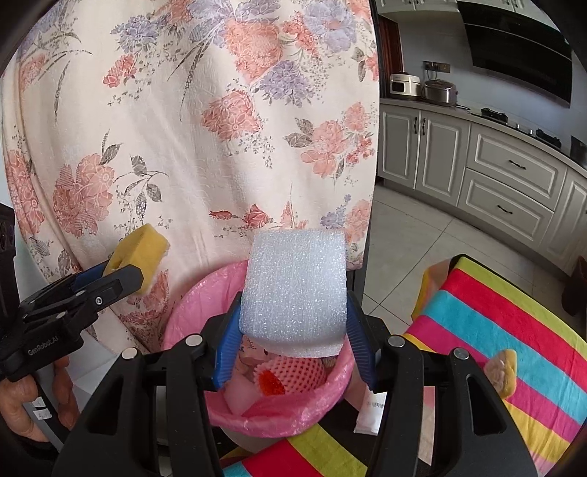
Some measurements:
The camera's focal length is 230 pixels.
which farther the point at 197,131 vs the point at 390,383 = the point at 197,131
which farther the point at 470,271 vs the point at 387,255 = the point at 387,255
which farther the point at 122,269 vs the point at 368,176 = the point at 368,176
the point at 143,280 camera depth = 13.4 centimeters
point-to-point distance the point at 387,255–the point at 390,383 = 130.6 centimeters
